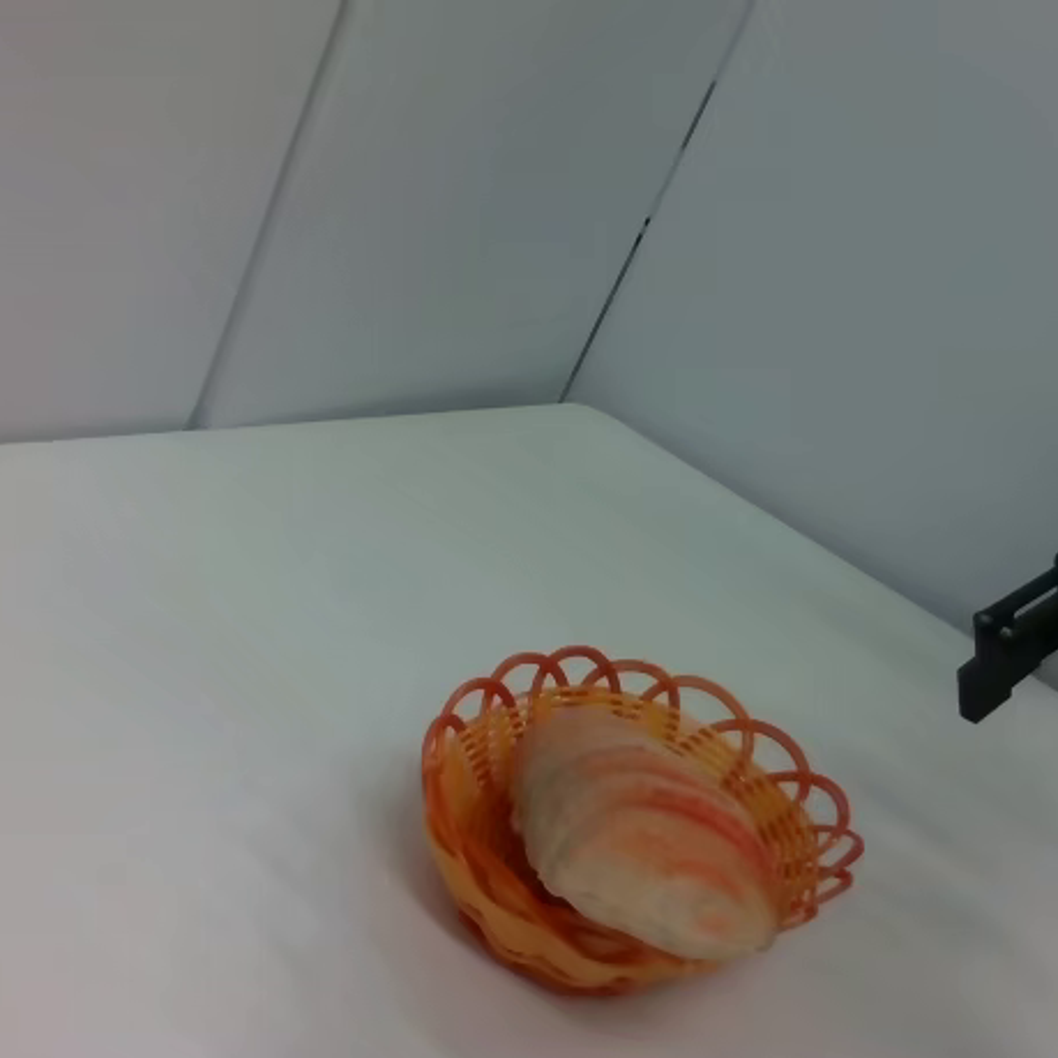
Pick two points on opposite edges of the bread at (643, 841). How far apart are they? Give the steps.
True span ~ 8.9 cm
Endpoints: (519, 750), (771, 936)
Span in pixels = sqrt((771 - 519)**2 + (936 - 750)**2) = 313 px
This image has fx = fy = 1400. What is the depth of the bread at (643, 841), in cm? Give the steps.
Distance from the camera = focal length * true span / span in pixels = 1400 * 8.9 / 313 = 39.8 cm
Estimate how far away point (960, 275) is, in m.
0.830
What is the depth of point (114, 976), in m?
0.333
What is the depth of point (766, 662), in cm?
67.6
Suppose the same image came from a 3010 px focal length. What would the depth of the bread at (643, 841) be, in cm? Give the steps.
Distance from the camera = focal length * true span / span in pixels = 3010 * 8.9 / 313 = 85.6 cm
